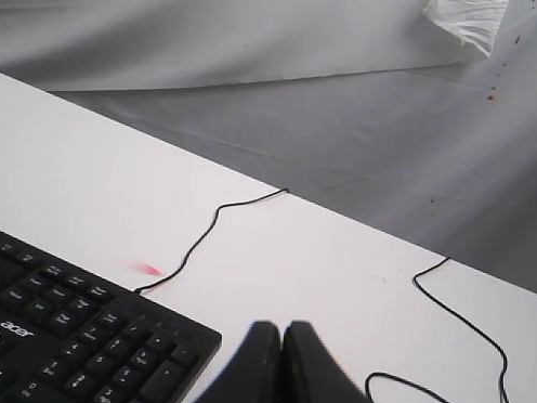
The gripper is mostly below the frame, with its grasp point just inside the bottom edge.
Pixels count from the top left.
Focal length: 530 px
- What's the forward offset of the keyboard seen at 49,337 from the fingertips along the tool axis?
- approximately 8 inches
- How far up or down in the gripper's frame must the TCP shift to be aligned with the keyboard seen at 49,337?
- 4 inches down
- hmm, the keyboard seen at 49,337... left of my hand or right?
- left
